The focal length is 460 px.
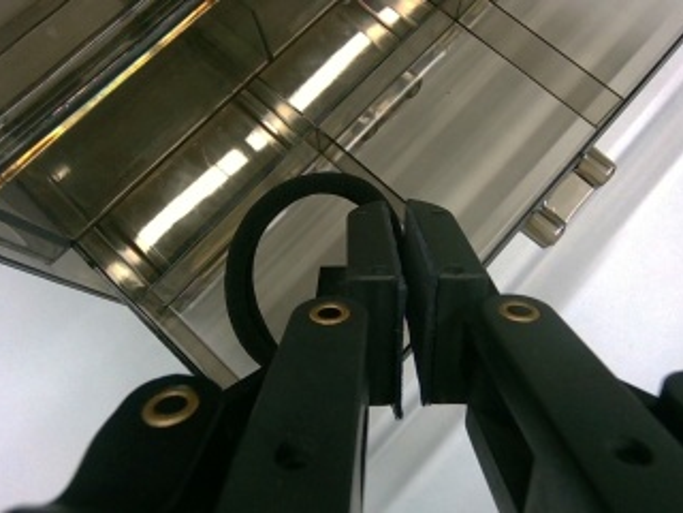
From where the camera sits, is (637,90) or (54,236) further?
(637,90)

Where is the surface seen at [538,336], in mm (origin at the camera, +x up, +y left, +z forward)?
(-12, -30, 69)

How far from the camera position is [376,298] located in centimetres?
8.4

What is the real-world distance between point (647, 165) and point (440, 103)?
88 mm

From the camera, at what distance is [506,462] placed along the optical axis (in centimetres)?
6.8

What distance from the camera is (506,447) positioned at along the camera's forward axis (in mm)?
70

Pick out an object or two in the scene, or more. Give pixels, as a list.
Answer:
- thin black ring [255,229]

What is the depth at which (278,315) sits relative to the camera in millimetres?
180

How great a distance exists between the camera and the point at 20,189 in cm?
10.1

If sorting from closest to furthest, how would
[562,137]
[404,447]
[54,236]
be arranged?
1. [54,236]
2. [404,447]
3. [562,137]

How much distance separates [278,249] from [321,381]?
0.128 m

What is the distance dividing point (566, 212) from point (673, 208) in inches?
2.98

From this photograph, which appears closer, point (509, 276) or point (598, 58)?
point (509, 276)

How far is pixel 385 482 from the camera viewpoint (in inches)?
6.24

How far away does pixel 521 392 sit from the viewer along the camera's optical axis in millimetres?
60

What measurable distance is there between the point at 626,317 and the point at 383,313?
127mm

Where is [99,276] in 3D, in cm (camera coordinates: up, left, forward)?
(-0.6, 6.7, 13.1)

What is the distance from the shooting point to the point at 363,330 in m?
0.073
